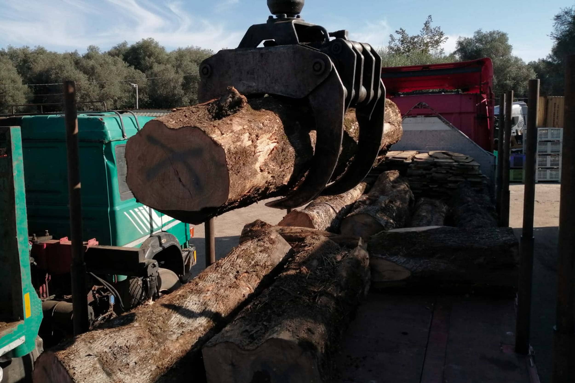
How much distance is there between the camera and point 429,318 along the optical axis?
354 cm

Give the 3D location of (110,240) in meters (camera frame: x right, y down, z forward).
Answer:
(-1.76, 0.48, 4.98)

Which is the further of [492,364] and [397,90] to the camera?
[397,90]

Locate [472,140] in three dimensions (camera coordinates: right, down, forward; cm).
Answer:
(350, -97, 952)

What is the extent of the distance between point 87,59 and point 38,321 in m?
35.8

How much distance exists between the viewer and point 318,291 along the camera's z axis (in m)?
3.22

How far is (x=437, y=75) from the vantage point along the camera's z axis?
9.12 m

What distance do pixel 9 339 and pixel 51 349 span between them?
0.92m

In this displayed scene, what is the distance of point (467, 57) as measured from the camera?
152ft

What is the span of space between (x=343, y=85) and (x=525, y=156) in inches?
69.0

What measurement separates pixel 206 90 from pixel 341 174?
990 millimetres

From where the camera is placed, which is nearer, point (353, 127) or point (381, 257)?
point (353, 127)

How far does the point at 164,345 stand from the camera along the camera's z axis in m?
2.77

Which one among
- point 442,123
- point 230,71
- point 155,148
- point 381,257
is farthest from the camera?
point 442,123

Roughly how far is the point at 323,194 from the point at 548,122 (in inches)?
506

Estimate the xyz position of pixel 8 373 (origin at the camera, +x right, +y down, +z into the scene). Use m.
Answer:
(-1.90, 1.25, 3.44)

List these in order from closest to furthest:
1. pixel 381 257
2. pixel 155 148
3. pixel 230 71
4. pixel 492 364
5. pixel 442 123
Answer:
pixel 155 148, pixel 230 71, pixel 492 364, pixel 381 257, pixel 442 123

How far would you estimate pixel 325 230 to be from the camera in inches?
245

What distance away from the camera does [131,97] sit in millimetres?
33406

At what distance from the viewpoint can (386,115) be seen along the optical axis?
4.01 m

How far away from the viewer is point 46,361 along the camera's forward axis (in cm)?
254

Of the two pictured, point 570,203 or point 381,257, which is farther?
point 381,257

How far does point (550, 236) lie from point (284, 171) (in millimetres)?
9773
